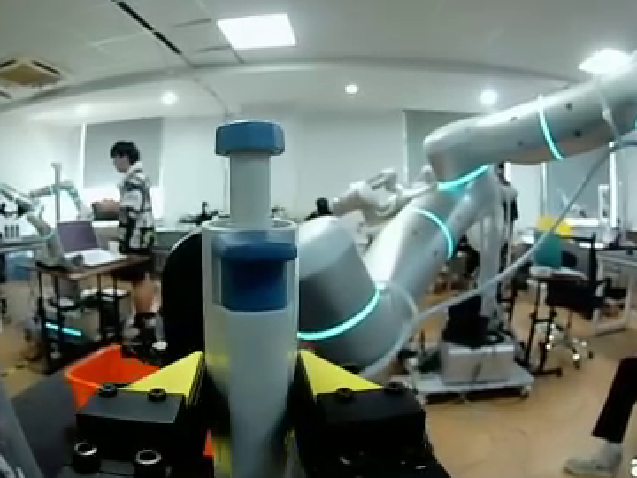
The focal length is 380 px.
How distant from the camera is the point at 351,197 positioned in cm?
182.3

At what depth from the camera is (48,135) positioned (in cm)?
474.0

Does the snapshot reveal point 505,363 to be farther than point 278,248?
Yes

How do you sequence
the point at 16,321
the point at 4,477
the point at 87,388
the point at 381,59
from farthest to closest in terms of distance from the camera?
the point at 381,59
the point at 16,321
the point at 87,388
the point at 4,477

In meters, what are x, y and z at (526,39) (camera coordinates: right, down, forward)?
(2.059, -1.775, 2.785)

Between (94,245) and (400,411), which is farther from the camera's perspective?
(94,245)

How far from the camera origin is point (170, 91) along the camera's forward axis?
405.7 centimetres

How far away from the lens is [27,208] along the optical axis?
2.188 metres

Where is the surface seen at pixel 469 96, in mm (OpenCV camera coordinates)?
(2038, -1780, 4375)

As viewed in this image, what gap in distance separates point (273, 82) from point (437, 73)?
1.880 m

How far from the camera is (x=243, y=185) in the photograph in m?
0.090

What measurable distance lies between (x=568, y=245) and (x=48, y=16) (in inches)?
173.39

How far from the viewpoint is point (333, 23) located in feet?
9.314

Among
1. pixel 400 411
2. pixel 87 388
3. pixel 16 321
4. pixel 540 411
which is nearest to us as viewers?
pixel 400 411

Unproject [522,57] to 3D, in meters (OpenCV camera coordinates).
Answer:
(2.251, -1.809, 3.207)

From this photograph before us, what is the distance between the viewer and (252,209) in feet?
0.296

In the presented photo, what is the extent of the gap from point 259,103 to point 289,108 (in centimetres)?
44.7

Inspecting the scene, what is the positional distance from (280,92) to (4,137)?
4001mm

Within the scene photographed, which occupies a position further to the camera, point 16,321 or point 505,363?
point 16,321

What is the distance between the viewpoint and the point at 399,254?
1.450ft

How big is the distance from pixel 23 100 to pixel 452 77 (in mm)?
5417

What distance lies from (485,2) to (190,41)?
102.60 inches

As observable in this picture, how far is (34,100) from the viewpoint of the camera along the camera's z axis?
360.0cm
